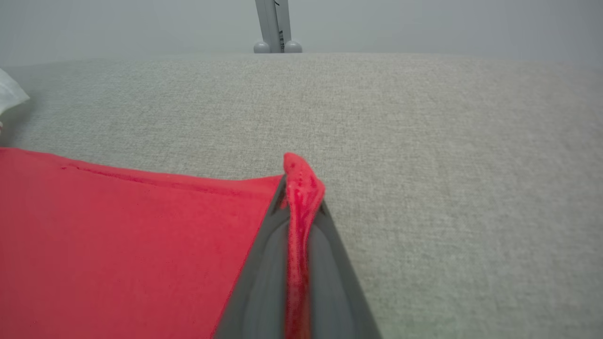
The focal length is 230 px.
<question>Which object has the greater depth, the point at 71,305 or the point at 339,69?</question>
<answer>point at 339,69</answer>
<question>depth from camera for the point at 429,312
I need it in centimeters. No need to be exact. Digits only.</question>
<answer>9</answer>
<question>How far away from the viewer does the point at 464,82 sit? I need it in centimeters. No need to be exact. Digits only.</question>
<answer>18</answer>
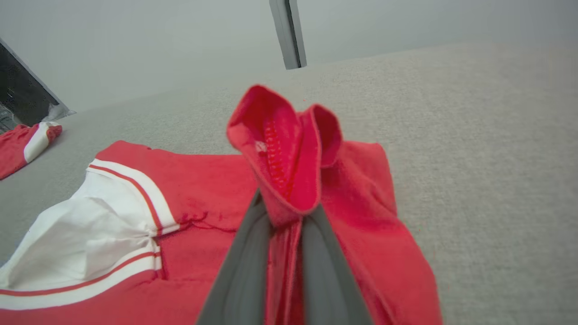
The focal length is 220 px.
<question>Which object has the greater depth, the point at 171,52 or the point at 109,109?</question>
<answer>point at 171,52</answer>
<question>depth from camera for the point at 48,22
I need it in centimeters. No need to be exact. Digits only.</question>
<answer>63</answer>
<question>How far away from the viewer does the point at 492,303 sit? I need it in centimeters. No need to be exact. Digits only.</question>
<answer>10</answer>
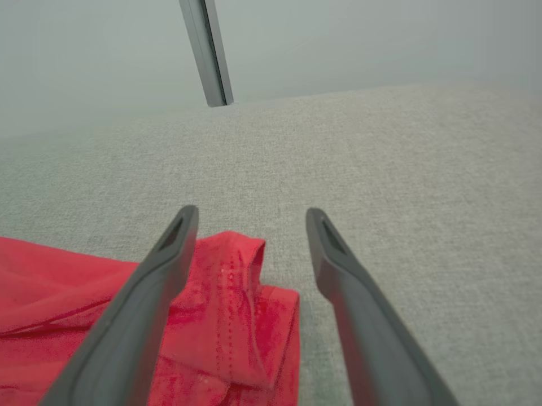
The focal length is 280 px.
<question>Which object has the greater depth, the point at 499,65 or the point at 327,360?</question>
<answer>point at 499,65</answer>
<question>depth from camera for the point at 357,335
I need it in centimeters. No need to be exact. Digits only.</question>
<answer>7</answer>
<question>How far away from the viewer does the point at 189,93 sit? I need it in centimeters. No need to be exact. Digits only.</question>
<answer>61</answer>
